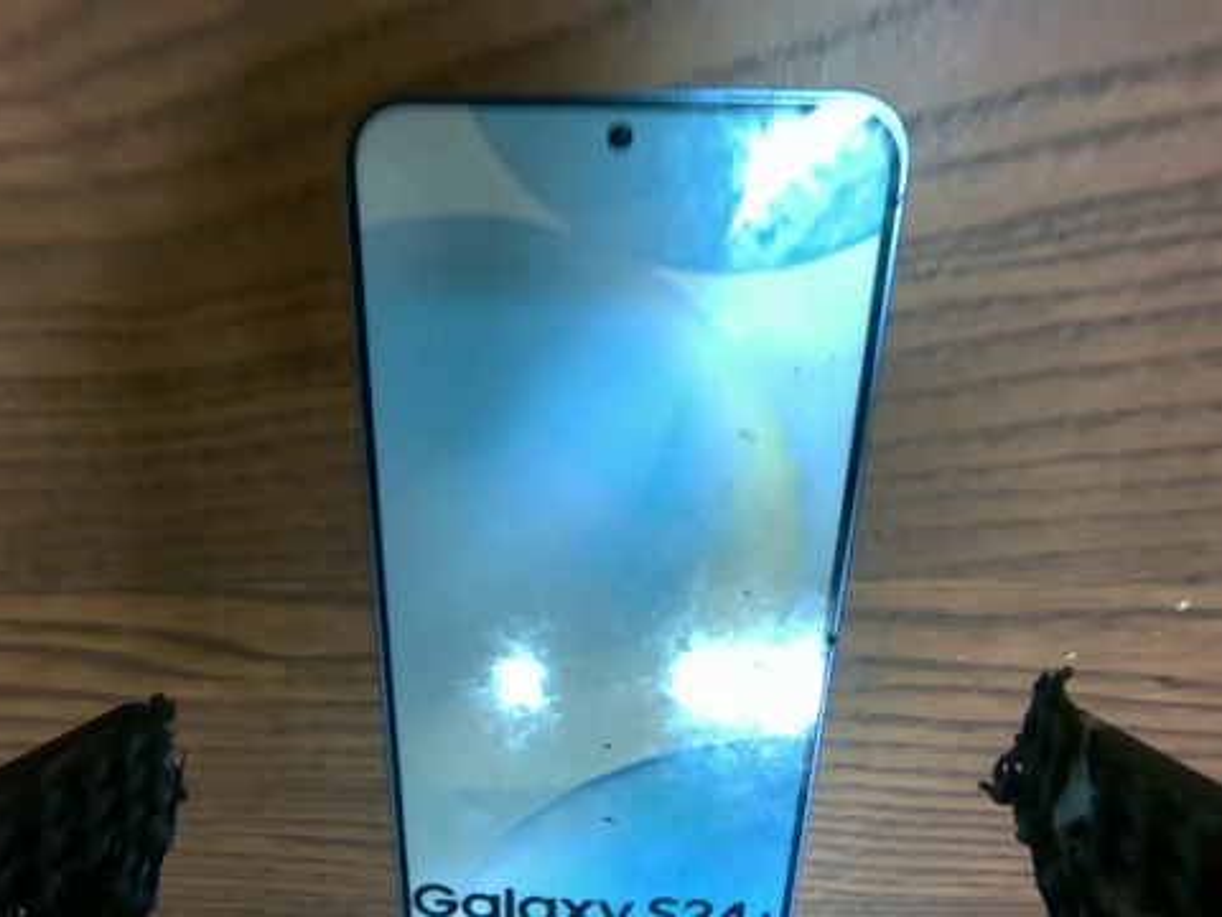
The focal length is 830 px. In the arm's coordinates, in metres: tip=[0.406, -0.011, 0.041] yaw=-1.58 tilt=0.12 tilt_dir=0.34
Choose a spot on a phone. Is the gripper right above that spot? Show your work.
Phone: at (609, 459)
Going straight down, the gripper lands at: (577, 591)
Error right in the image ~ 0.004 m
Error up in the image ~ 0.023 m
Image right, in the arm's axes = (cos(yaw), sin(yaw)) = (cos(-1.58), sin(-1.58)) = (-0.009, -1.000)
Image up, in the arm's axes = (-sin(yaw), cos(yaw)) = (1.000, -0.009)
Move = error right * image right + error up * image up = 0.004 * (-0.009, -1.000) + 0.023 * (1.000, -0.009) = (0.023, -0.004) m
Target = tip + move = (0.406, -0.011) + (0.023, -0.004) = (0.429, -0.015) m
Length of the move = sqrt(0.023**2 + (-0.004)**2) = 0.023 m
Lined up (within 0.02 m)? 0.023 >= 0.02, so no
